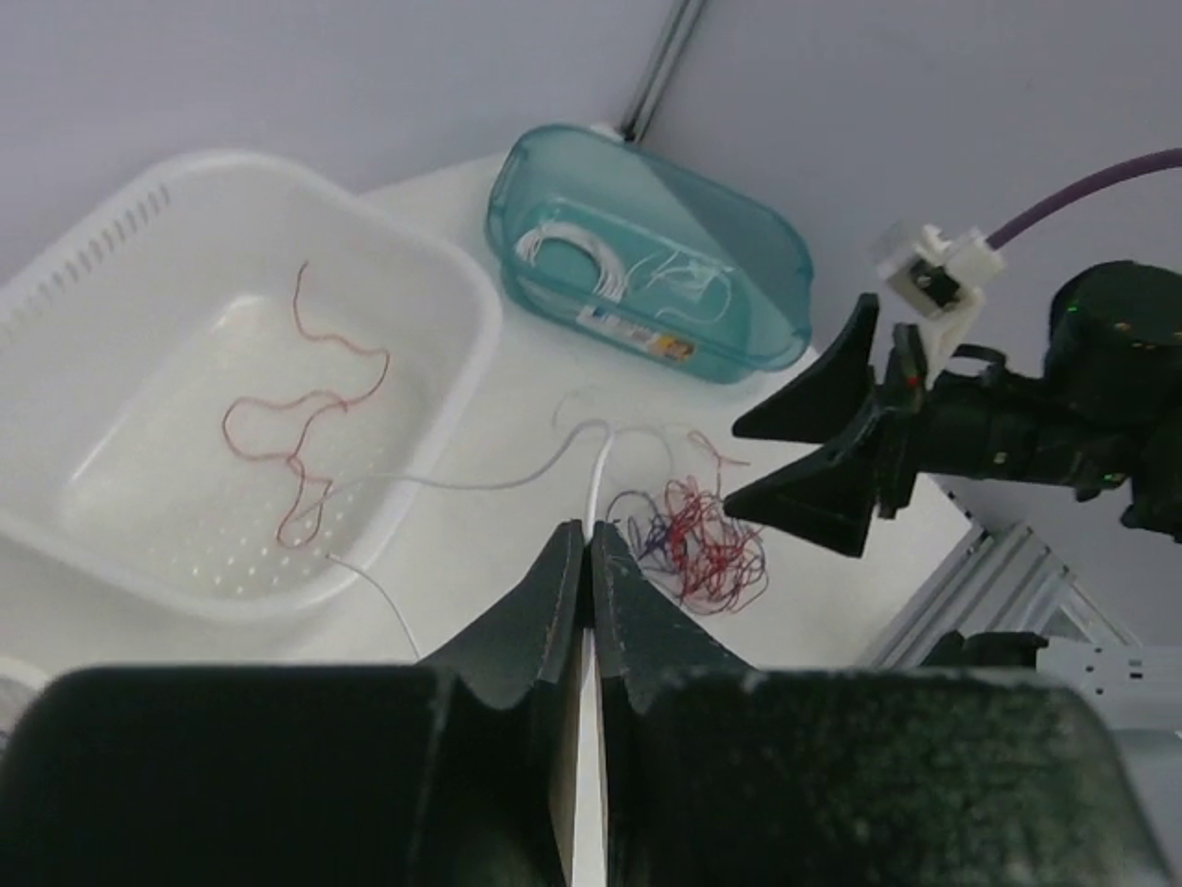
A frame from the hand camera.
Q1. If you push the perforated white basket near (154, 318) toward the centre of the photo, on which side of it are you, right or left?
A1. left

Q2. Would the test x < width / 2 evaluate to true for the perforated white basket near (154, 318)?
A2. yes

